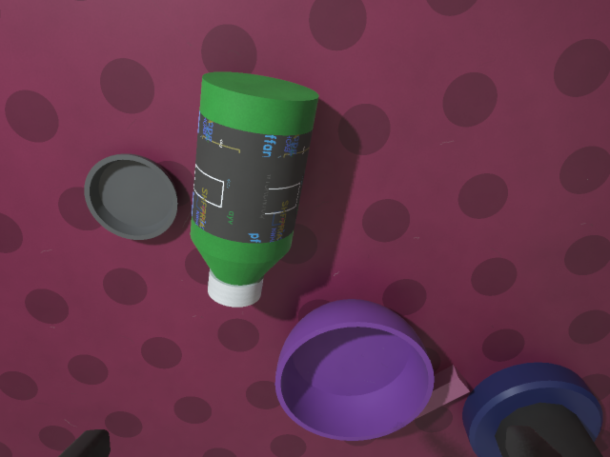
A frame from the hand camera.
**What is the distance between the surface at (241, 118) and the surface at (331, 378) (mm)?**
199

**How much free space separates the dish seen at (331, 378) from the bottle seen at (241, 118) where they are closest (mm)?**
33

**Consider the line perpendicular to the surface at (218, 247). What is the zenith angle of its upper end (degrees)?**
18

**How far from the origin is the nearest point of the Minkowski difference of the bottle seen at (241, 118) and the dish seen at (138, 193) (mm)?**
16

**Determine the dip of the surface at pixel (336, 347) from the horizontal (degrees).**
0

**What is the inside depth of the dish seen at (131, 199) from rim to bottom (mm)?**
7

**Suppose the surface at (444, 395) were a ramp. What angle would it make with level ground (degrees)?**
0

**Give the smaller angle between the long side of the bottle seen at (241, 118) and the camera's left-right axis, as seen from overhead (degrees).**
80

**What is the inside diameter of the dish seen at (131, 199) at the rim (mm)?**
45

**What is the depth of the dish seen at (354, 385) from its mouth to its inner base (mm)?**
29

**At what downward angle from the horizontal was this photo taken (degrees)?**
64

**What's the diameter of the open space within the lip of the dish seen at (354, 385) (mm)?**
89

